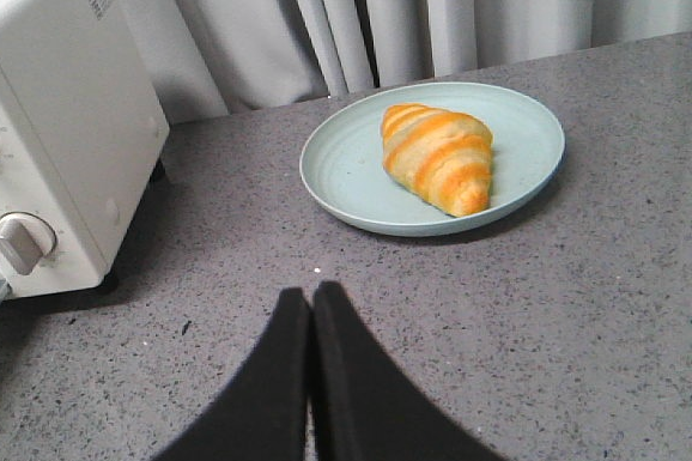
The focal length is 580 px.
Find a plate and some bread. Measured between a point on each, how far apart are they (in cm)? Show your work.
Plate: pixel (345, 176), depth ~ 48.6 cm
Bread: pixel (437, 152), depth ~ 41.7 cm
Offset in the image plane ~ 6.4 cm
Depth offset = 48.6 - 41.7 = 6.9 cm
Total distance = sqrt(offset in the image plane**2 + depth offset**2) = sqrt(6.4**2 + 6.9**2) = 9.4 cm
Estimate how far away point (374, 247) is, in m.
0.41
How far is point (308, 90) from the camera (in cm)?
64.3
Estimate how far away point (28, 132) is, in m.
0.34
